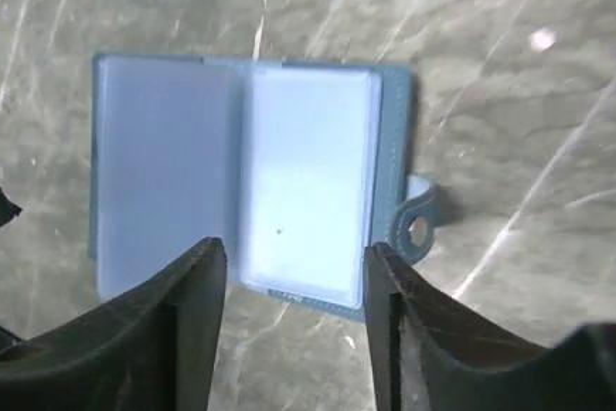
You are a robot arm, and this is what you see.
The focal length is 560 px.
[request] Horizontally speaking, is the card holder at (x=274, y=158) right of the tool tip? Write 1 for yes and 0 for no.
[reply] 0
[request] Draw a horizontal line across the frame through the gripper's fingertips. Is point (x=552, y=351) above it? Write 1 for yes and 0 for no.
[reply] 0
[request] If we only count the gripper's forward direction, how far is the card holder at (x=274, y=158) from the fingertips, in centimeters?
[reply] 8.0 cm
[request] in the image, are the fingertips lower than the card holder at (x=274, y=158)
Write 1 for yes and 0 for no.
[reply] 1
